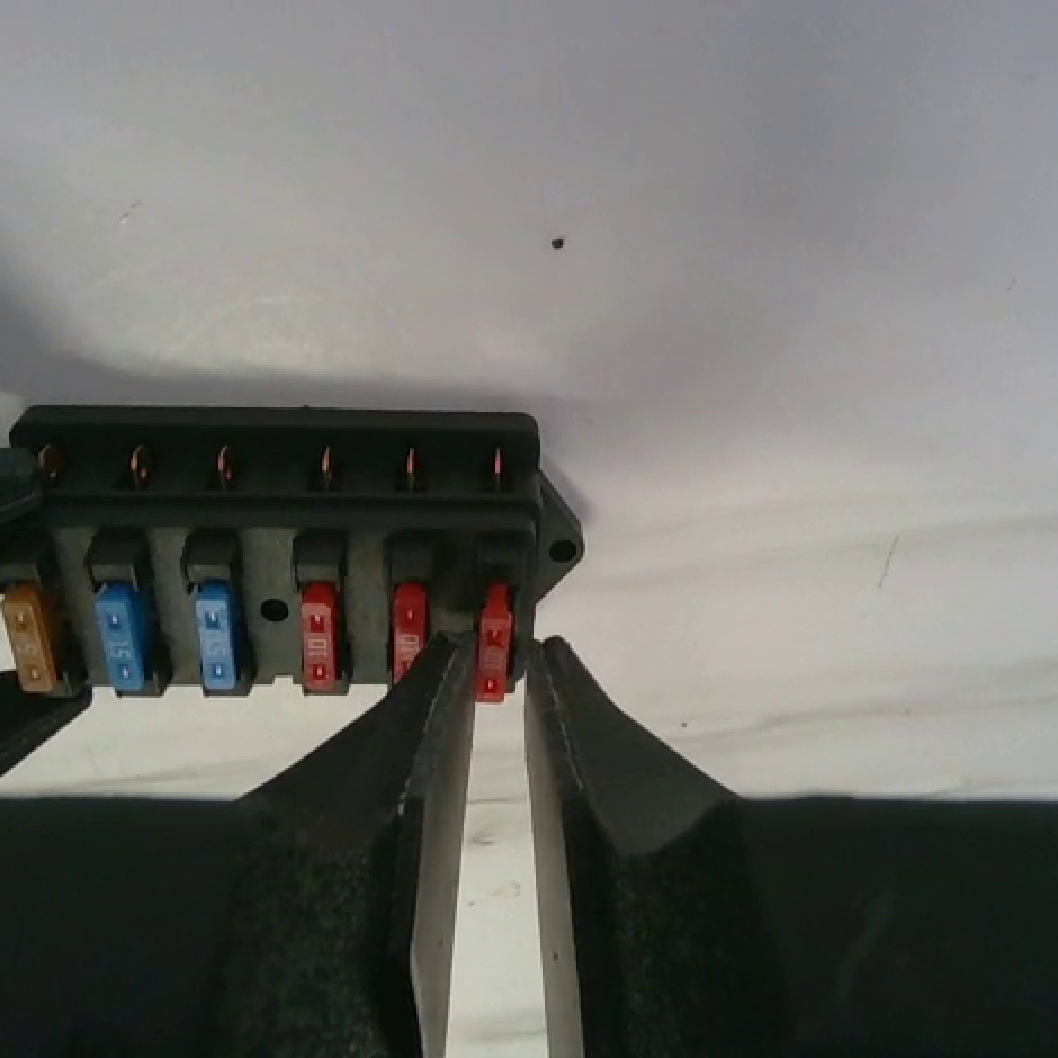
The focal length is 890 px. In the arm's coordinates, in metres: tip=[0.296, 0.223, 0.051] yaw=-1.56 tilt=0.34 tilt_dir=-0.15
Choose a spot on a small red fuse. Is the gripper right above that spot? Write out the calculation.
Small red fuse: pixel (320, 597)
Spot straight below the gripper: (481, 638)
Error right in the image ≈ -0.027 m
Error up in the image ≈ 0.008 m
Image right, in the arm's axes = (cos(yaw), sin(yaw)) = (cos(-1.56), sin(-1.56)) = (0.011, -1.000)
Image up, in the arm's axes = (-sin(yaw), cos(yaw)) = (1.000, 0.011)
Move = error right · image right + error up · image up = -0.027 · (0.011, -1.000) + 0.008 · (1.000, 0.011) = (0.008, 0.027) m
New position = tip + move = (0.296, 0.223) + (0.008, 0.027) = (0.304, 0.250) m
Distance to move = √(0.008² + 0.027²) = 0.028 m
Lined up (within 0.02 m)? 0.028 ≥ 0.02, so no
